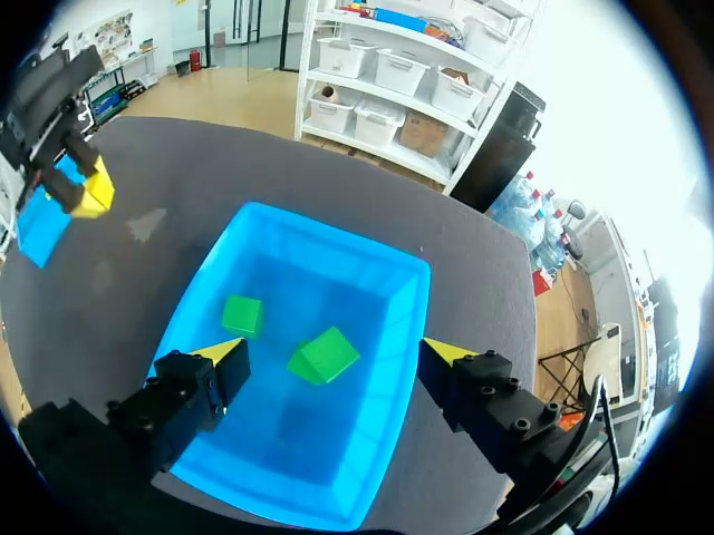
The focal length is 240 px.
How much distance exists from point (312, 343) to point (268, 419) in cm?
9.8

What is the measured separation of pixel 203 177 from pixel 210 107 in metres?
2.194

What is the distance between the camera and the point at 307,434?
162 millimetres

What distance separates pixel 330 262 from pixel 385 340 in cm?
8.8

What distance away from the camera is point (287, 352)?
198 millimetres

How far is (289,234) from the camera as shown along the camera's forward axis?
201 millimetres

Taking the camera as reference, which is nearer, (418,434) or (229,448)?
(229,448)

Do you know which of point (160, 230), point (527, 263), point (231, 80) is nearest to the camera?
point (160, 230)

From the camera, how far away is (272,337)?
0.203m

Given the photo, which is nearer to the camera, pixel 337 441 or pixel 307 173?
pixel 337 441

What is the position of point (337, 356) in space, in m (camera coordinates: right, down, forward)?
(-0.004, 0.062, 0.145)

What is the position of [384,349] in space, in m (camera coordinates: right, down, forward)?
(0.037, 0.079, 0.198)

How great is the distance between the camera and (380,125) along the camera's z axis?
1.209m

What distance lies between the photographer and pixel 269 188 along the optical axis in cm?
29.6

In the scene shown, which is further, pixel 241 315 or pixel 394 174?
pixel 394 174

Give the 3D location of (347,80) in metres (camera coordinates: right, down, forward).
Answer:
(0.024, -0.982, 1.012)

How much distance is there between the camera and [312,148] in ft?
1.160

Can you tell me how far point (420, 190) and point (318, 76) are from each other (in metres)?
1.196

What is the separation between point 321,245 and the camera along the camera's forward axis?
0.201 m

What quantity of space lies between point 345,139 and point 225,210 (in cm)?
132.2

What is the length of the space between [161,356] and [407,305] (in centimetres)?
19.3

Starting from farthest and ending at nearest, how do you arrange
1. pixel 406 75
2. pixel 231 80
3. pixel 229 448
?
1. pixel 231 80
2. pixel 406 75
3. pixel 229 448

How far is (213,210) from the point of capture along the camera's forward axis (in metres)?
0.266
